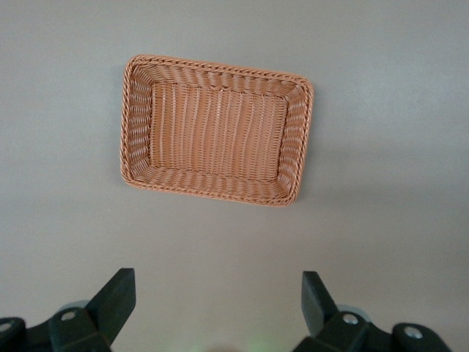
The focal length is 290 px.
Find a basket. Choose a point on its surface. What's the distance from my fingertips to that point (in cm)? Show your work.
Where the fingertips would meet: at (218, 286), depth ≈ 16.4 cm
Basket: at (212, 130), depth ≈ 58.1 cm
Forward = object depth - fingertip depth = 58.1 - 16.4 = 41.7 cm
Right of the fingertips ≈ -3.9 cm
Down from the fingertips ≈ -16.2 cm
Straight-line distance = √(forward² + right² + down²) = √(41.7² + (-3.9)² + (-16.2)²) = 44.9 cm
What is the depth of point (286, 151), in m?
0.571
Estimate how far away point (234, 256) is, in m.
0.636
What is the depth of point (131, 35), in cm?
55.2
